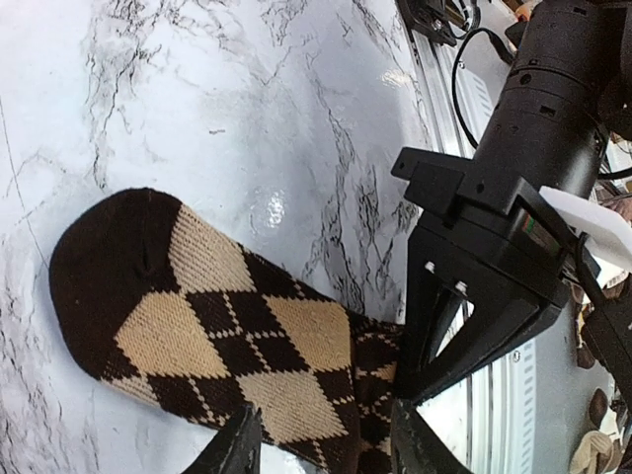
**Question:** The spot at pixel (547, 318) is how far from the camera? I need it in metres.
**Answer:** Roughly 0.113 m

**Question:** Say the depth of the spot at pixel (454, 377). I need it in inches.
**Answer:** Roughly 4.9 in

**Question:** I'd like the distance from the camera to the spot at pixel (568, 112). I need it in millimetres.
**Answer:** Roughly 99 mm

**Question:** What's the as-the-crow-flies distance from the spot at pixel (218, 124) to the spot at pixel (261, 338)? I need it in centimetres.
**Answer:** Roughly 9.9 cm

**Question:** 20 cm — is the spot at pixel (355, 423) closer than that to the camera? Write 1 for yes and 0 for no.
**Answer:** 1

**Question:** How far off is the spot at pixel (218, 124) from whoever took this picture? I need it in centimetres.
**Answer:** Roughly 14.6 cm

